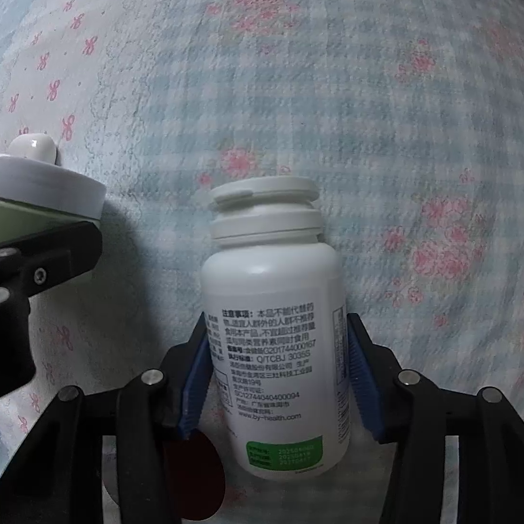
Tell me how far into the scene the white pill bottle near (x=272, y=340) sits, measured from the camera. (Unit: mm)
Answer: Maybe 93 mm.
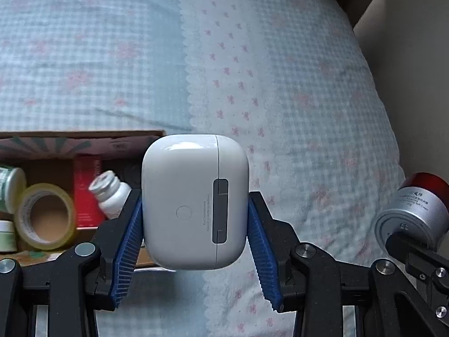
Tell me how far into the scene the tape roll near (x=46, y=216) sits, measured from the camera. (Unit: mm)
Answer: Maybe 364 mm.
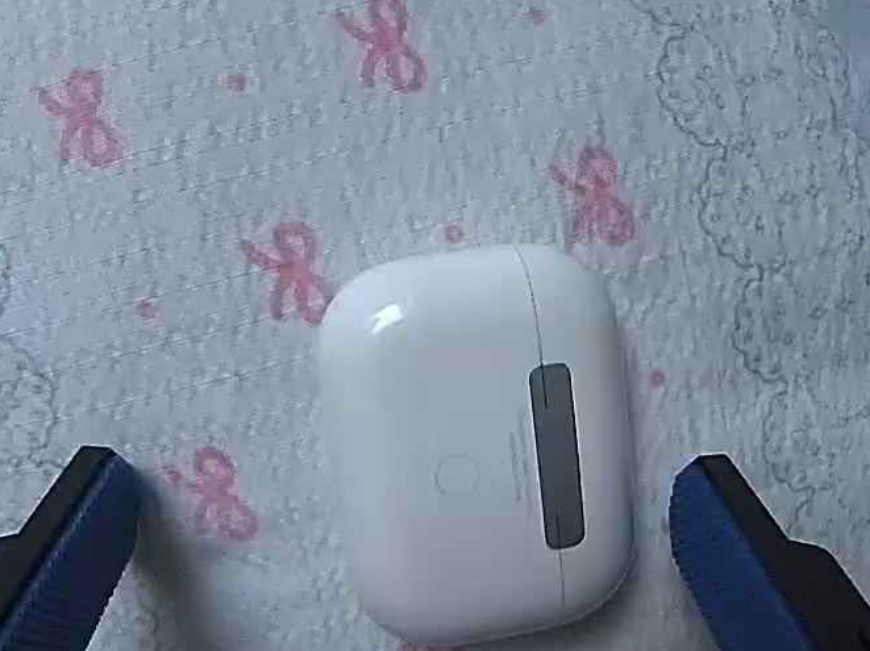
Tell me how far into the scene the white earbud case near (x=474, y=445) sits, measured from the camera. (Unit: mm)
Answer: Maybe 109 mm.
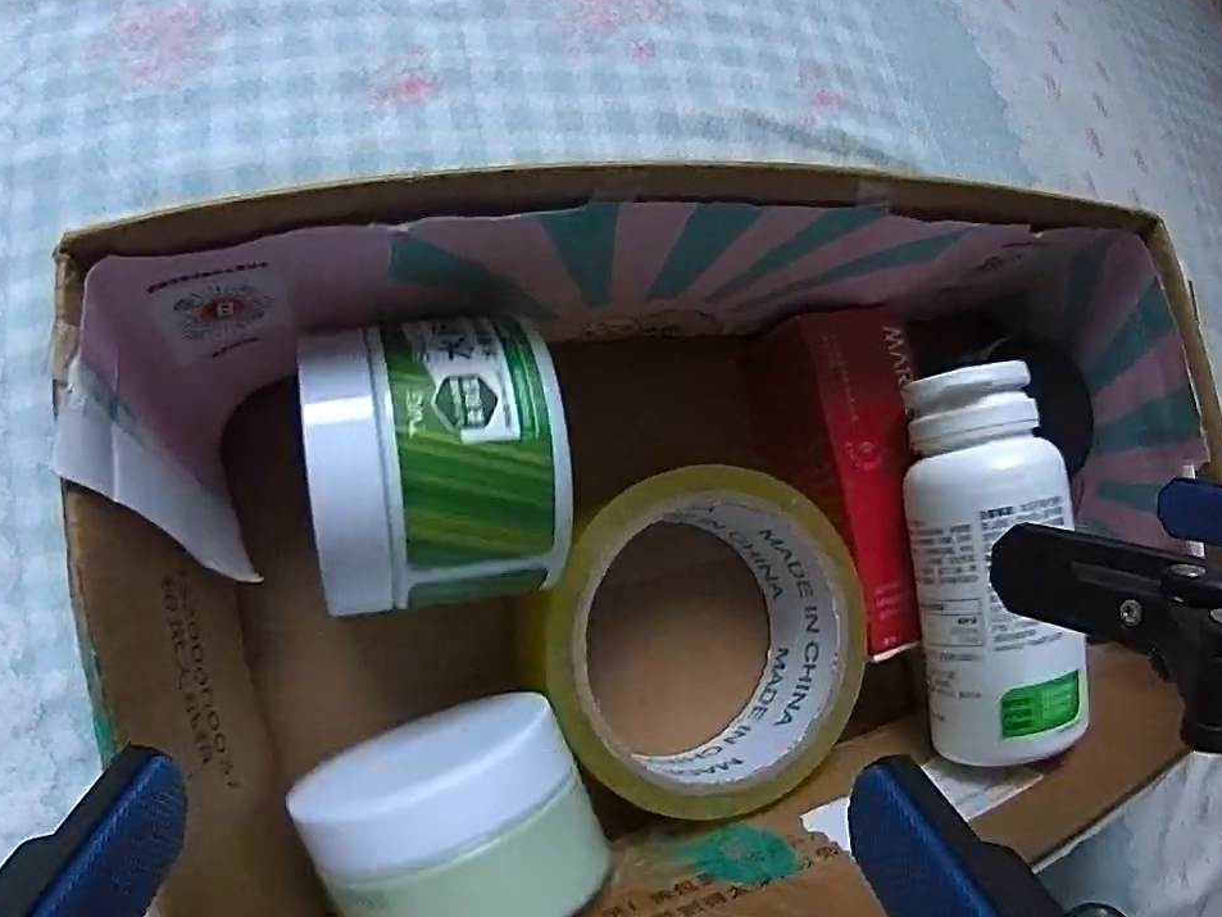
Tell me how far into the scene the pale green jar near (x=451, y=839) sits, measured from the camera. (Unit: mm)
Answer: Maybe 157 mm.
